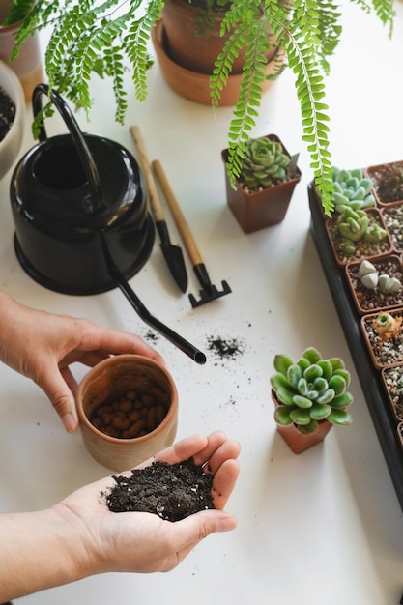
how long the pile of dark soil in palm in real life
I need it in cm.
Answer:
8.7
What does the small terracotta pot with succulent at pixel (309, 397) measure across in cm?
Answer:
8.9
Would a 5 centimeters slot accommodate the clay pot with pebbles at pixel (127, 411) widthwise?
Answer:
nope
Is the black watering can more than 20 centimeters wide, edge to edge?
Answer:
nope
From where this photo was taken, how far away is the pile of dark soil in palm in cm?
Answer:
82.8
